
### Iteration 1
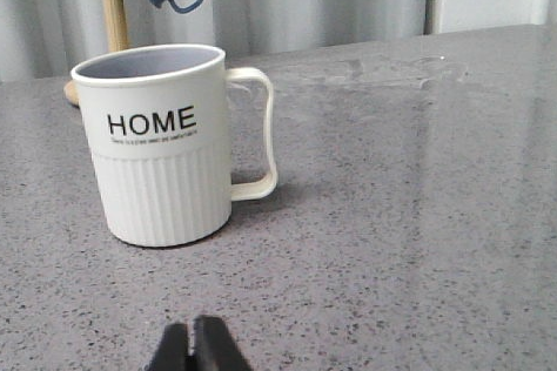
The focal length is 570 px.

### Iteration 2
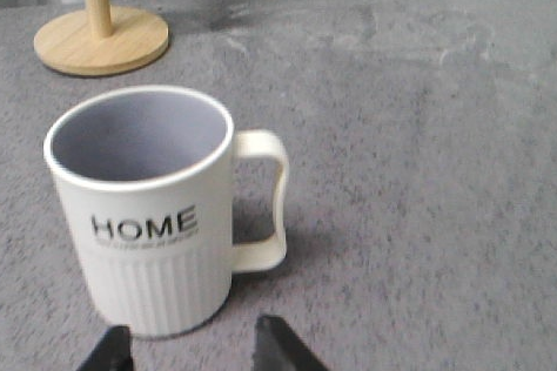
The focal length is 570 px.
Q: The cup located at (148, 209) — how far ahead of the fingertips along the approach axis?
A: About 0.105 metres.
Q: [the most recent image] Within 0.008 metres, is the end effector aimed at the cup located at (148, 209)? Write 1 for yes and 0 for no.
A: 0
